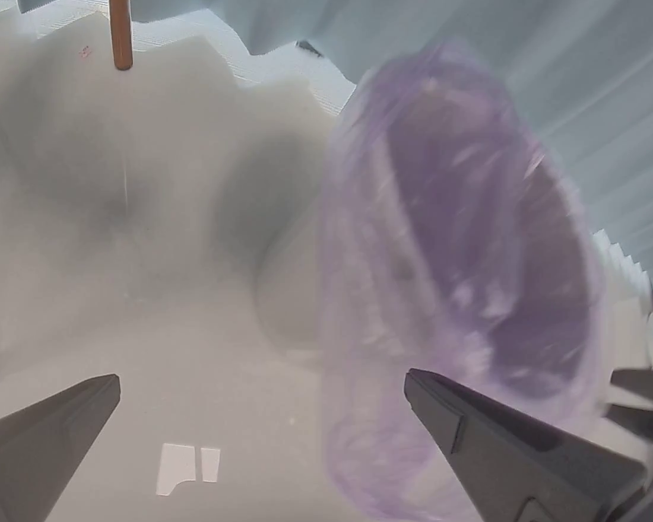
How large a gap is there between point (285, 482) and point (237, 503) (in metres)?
0.05

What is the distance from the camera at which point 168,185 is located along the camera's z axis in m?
0.31

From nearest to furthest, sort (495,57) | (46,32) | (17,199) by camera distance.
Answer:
(17,199) → (46,32) → (495,57)

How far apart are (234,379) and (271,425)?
0.06 meters

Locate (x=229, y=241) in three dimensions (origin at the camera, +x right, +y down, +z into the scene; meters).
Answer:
(-0.108, -0.021, 0.332)

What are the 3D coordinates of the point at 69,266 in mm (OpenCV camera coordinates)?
(-250, 12, 237)

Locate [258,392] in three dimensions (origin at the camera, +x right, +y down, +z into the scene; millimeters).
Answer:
(-65, 138, 302)

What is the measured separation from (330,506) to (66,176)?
18.68 inches

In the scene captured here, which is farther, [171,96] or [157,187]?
[171,96]

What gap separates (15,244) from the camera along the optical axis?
210 millimetres

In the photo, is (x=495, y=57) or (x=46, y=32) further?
(x=495, y=57)

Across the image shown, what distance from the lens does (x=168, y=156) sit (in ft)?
1.05

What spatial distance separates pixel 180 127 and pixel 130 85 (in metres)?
0.10

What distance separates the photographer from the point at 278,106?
42.9cm

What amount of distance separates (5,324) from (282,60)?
21.92 inches

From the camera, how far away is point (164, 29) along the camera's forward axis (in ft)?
1.20

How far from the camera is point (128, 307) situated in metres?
0.26

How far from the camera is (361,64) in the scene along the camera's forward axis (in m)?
0.44

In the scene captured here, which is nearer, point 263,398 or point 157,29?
point 263,398

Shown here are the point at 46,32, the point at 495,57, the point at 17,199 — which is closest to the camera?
the point at 17,199

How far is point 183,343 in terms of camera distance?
278 millimetres

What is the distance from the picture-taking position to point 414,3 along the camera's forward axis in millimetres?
333

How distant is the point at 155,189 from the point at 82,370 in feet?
0.68
